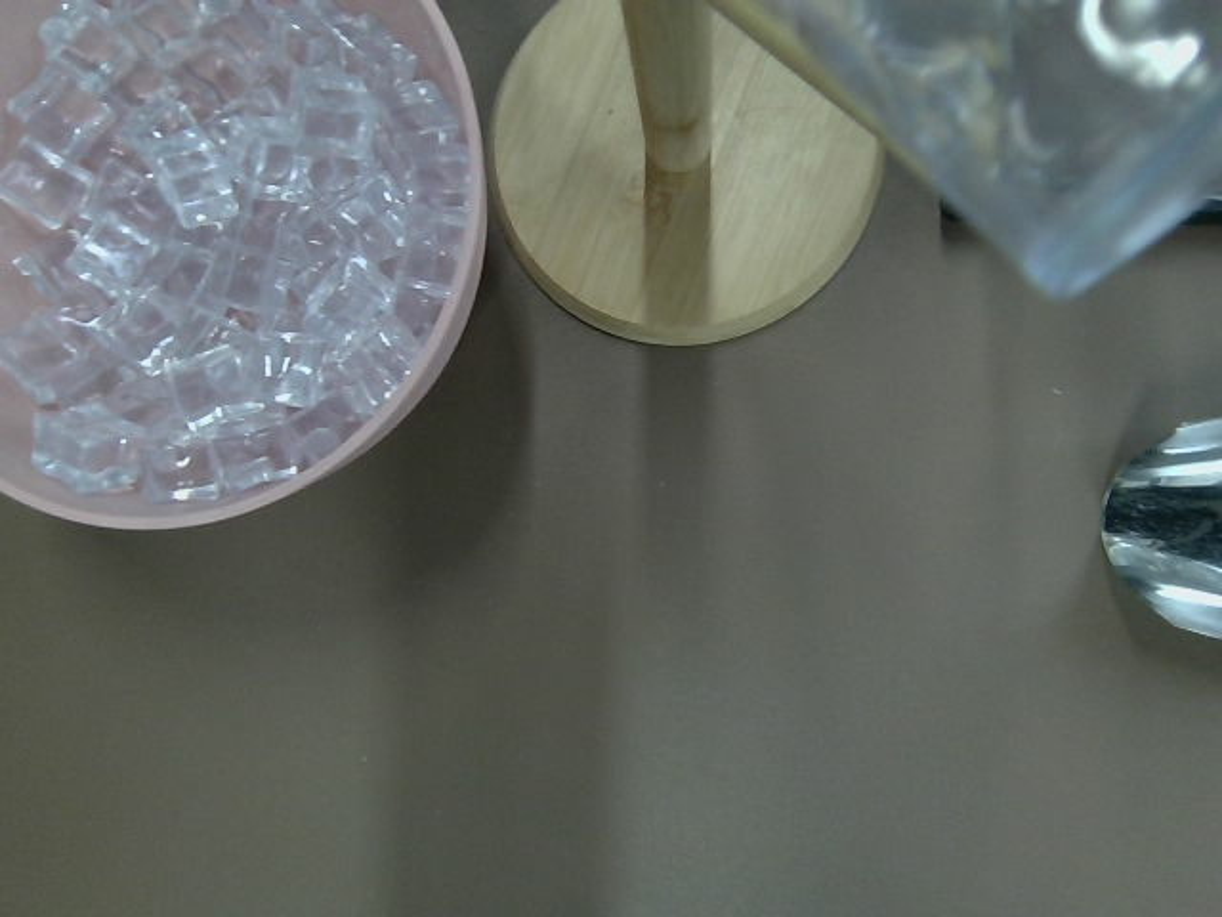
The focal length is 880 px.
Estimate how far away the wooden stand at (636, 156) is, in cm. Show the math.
Physical size ~ 14.9 cm
Edge pixels: (513, 59), (811, 295)
Apparent size = sqrt((811 - 513)**2 + (295 - 59)**2) = 380 px
Distance from the camera = focal length * physical size / apparent size = 880 * 14.9 / 380 = 34.5 cm
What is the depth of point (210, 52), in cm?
31.0
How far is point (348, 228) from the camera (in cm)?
30.5
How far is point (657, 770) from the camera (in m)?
0.341
